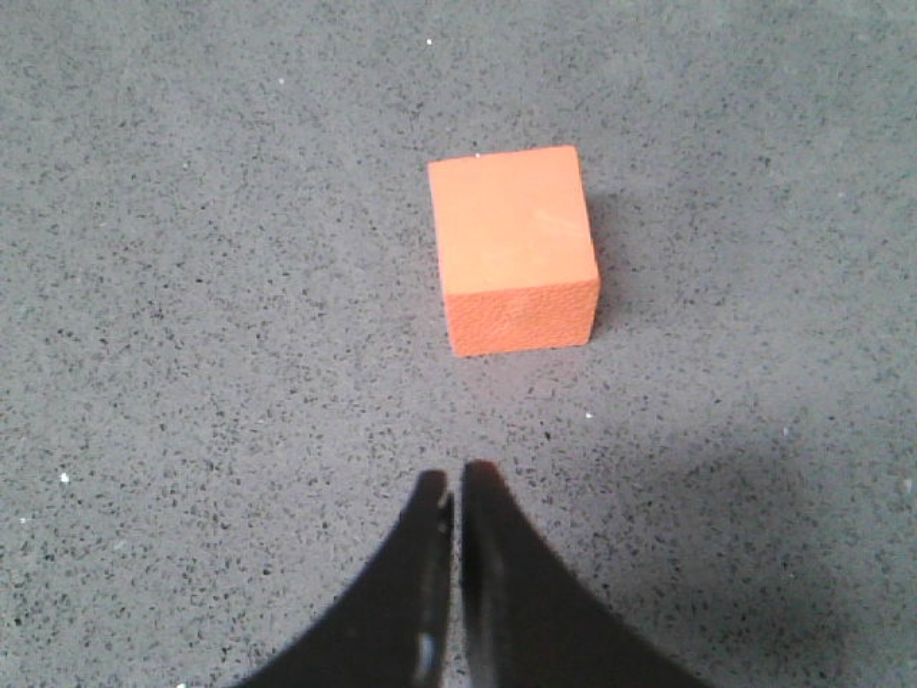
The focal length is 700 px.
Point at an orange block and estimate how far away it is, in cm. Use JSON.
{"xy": [513, 242], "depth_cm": 26.4}
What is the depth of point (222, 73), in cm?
39.6
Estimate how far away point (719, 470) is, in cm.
28.1
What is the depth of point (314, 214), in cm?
35.0
